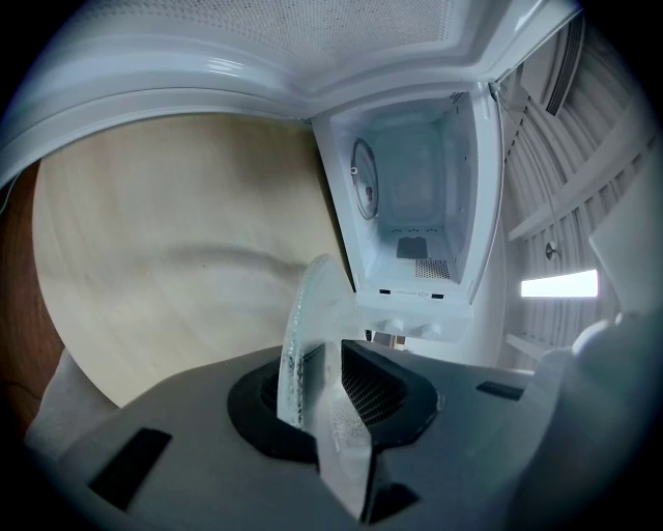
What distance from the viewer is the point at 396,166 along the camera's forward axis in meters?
0.357

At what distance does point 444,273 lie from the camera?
0.256 m

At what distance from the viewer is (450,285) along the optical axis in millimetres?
235

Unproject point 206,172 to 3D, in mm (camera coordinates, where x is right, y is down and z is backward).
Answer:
(-101, -76, -95)

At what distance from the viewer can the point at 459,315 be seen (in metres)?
0.226

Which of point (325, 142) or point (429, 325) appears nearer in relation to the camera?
point (325, 142)

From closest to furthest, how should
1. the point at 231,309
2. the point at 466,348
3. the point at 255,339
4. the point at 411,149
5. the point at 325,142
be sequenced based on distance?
the point at 231,309, the point at 255,339, the point at 325,142, the point at 411,149, the point at 466,348

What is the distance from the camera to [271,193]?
0.517ft

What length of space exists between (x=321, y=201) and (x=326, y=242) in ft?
0.222

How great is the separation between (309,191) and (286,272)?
0.399 feet

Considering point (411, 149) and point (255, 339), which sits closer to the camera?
point (255, 339)

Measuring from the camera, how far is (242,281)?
0.443 feet

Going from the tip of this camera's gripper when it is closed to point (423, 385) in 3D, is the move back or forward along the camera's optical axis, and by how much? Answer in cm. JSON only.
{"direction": "back", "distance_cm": 6.1}

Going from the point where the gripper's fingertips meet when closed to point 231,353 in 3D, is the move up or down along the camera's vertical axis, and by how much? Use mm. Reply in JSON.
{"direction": "down", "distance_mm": 28}

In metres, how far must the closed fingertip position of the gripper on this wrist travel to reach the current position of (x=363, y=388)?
0.038

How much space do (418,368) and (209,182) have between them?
0.609ft

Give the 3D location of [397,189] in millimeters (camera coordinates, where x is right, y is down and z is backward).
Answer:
(183, -216, -394)

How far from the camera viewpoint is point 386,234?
1.397 ft

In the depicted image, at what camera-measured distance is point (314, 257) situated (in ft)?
0.776

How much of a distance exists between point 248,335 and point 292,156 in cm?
21.8

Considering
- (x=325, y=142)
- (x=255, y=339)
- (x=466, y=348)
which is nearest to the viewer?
(x=255, y=339)

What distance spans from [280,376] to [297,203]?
0.621 feet

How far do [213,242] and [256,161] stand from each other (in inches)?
3.68

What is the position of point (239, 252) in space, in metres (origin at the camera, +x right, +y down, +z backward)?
(-0.084, -0.013, -0.131)

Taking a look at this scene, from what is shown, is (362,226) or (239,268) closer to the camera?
(239,268)

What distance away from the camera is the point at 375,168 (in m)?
0.365

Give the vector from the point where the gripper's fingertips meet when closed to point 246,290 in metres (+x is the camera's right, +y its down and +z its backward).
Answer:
(-0.090, -0.030, -0.028)
